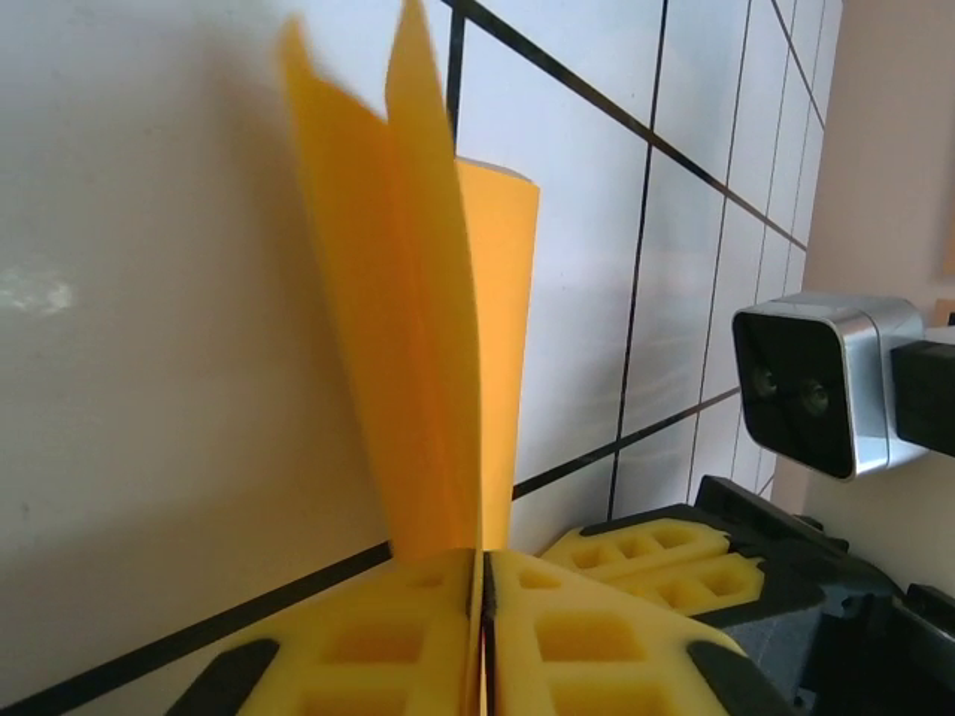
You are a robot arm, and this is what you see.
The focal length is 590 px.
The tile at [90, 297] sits 2.6 in from the gripper's fingertips.
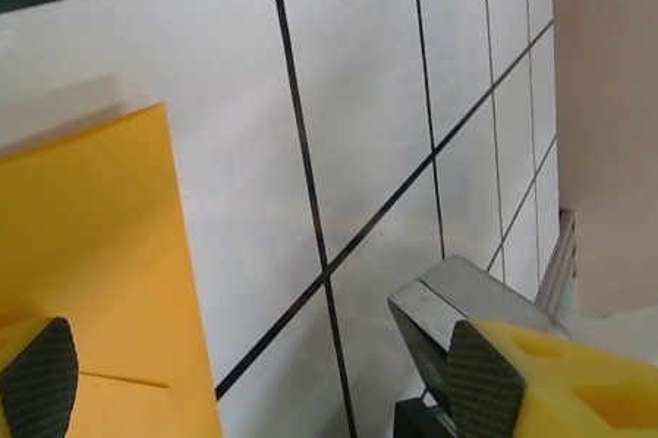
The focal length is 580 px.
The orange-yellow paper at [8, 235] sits 1.8 in from the gripper's fingertips.
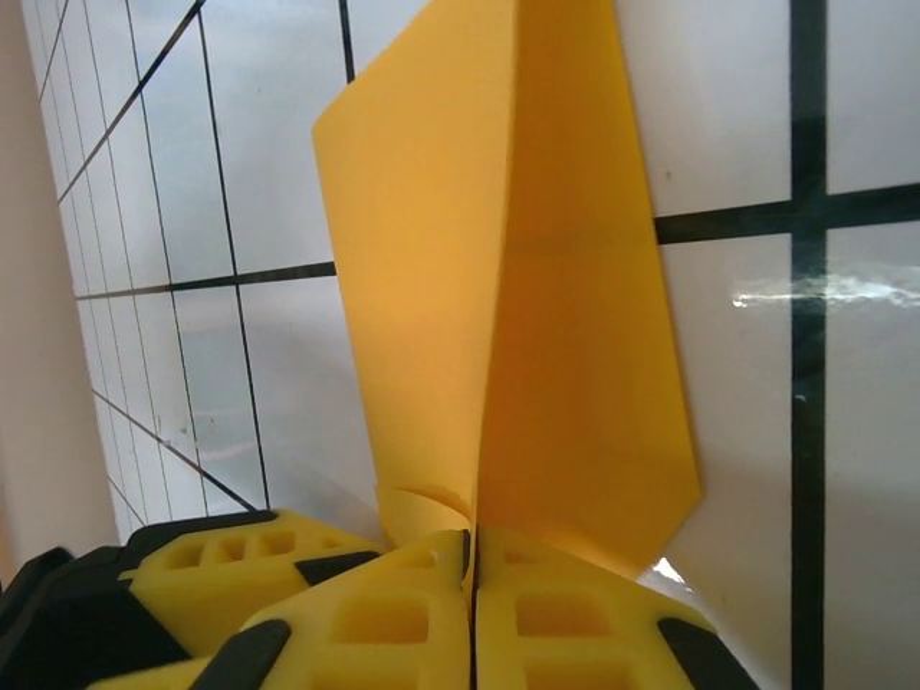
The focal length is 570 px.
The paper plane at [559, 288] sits 1.8 in from the gripper's fingertips.
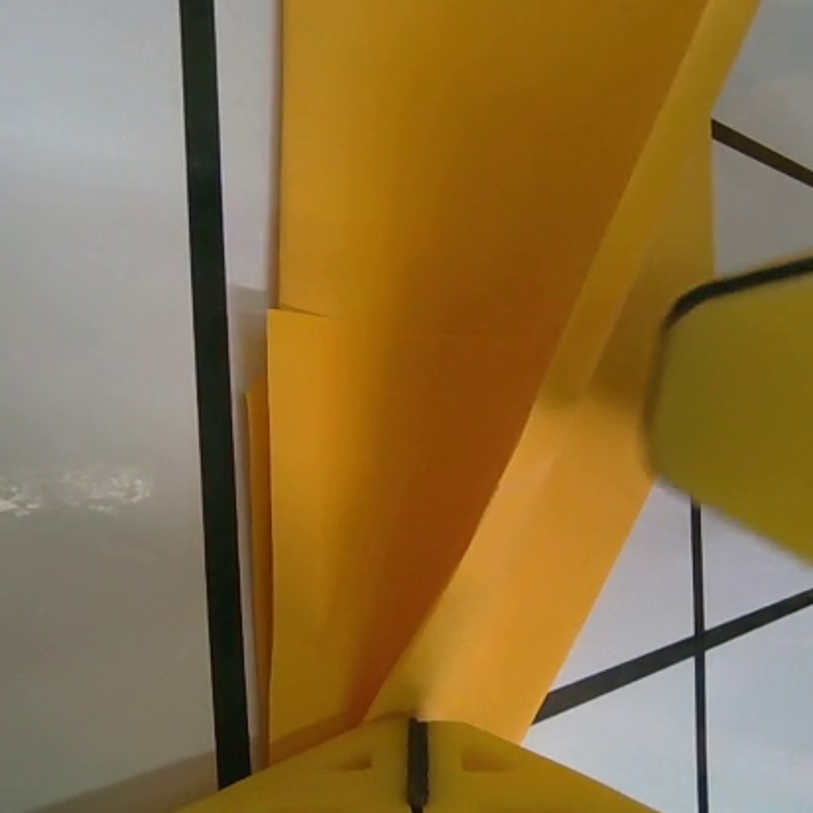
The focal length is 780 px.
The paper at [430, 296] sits 2.2 in from the gripper's fingertips.
